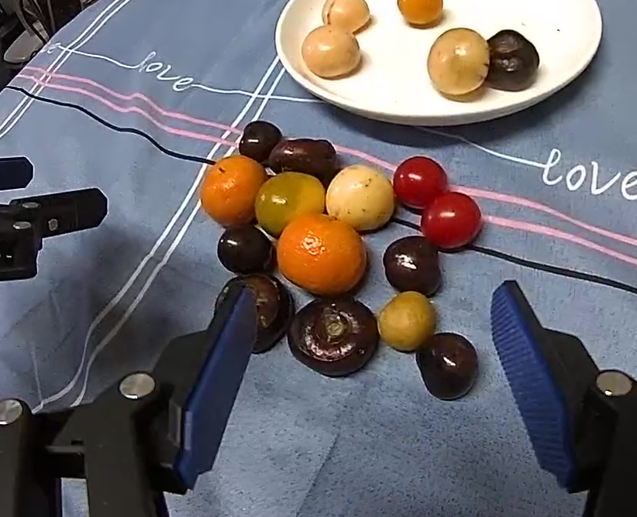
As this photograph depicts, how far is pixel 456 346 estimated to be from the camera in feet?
0.677

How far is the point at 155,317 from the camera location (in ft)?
0.918

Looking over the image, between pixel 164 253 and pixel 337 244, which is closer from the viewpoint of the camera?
pixel 337 244

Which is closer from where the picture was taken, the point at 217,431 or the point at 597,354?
the point at 217,431

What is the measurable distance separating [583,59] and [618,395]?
265mm

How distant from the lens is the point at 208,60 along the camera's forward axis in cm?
40.0

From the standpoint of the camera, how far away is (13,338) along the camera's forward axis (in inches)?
11.49

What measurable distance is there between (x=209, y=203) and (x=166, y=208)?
56 millimetres

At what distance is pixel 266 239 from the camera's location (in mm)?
267

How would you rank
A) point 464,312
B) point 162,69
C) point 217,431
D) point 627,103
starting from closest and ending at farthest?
point 217,431, point 464,312, point 627,103, point 162,69

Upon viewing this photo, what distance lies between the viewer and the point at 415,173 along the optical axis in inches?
10.07

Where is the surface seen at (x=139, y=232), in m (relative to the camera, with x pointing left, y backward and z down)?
(0.125, -0.318, -0.014)

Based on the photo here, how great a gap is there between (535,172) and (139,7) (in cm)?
49.8

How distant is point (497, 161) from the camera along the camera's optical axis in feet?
0.890

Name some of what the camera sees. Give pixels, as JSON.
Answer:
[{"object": "white oval plate", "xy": [569, 53]}]

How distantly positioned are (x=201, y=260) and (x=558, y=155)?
231 mm

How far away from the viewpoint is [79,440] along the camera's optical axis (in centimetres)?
7.6

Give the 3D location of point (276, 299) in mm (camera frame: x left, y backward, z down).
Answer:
(22, -248, 22)
